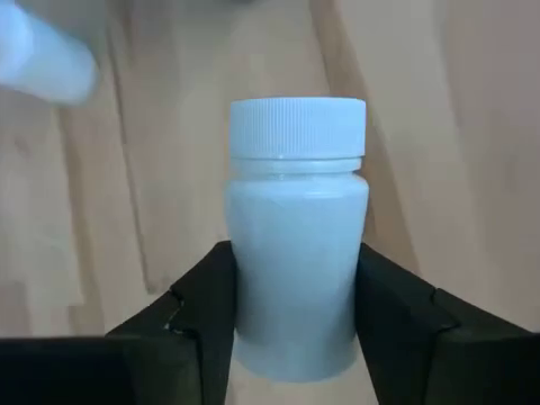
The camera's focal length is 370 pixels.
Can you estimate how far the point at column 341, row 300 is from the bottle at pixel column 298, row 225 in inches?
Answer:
0.9 inches
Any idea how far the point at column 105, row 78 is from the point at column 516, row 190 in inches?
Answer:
8.9 inches
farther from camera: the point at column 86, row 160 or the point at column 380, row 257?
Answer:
the point at column 86, row 160
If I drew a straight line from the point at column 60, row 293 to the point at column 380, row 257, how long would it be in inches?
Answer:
8.2 inches
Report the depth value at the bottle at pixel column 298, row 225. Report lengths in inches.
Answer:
3.3 inches
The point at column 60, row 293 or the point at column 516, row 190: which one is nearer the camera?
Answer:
the point at column 516, row 190
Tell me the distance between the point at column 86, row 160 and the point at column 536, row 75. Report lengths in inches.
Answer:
9.4 inches
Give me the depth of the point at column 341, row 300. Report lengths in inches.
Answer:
3.6 inches
